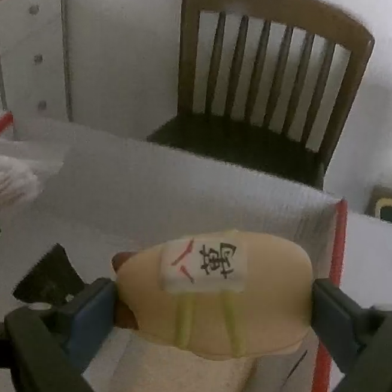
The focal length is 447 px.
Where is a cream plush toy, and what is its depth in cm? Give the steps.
Position in the image: (219, 289)
Edges: (120, 302), (311, 290)
Size in pixels = √((311 - 120)² + (302 - 290)²) = 191 px
Physical size ≈ 6.0 cm
Distance = focal length × physical size / size in pixels = 447 × 6.0 / 191 = 14.0 cm
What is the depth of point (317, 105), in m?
1.05
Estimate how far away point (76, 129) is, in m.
0.33
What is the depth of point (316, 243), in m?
0.33
